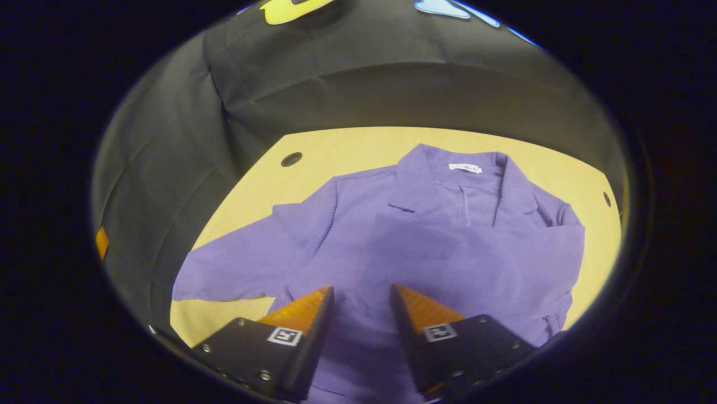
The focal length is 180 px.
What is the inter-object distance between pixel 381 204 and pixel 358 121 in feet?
1.003

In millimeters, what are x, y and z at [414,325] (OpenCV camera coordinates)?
(29, 71, 73)

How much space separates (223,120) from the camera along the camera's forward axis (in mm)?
497

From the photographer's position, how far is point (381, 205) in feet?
0.768

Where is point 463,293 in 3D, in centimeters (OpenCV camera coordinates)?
(9.8, 9.3, 13.1)

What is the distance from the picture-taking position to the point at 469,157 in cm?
24.9

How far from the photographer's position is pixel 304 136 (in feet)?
1.550

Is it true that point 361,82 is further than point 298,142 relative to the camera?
No

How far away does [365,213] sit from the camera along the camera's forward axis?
0.232 m

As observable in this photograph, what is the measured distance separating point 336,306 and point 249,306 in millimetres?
135

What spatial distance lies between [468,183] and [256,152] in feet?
2.453

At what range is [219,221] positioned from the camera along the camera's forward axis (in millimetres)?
313

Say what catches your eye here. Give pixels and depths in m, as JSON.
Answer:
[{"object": "purple garment", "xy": [392, 235], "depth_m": 0.197}]

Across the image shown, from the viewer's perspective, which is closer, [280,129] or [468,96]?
[468,96]

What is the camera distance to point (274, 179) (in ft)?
1.168

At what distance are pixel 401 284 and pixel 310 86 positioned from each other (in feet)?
1.664

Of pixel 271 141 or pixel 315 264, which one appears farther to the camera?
pixel 271 141

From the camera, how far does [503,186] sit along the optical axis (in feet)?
0.622
